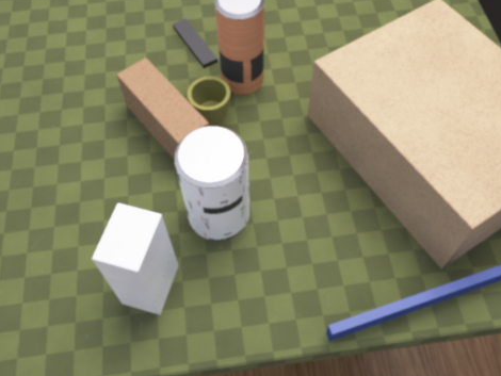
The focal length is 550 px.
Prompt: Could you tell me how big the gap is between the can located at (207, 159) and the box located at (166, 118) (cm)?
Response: 3.4

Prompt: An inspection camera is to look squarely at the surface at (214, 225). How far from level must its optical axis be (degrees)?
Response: 0

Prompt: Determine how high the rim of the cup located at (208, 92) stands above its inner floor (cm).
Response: 3.5

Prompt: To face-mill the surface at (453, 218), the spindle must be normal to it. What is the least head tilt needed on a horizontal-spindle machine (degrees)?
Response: 0

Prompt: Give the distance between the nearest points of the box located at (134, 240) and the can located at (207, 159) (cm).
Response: 3.8

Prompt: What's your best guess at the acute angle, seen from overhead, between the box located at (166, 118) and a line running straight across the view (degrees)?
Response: 51

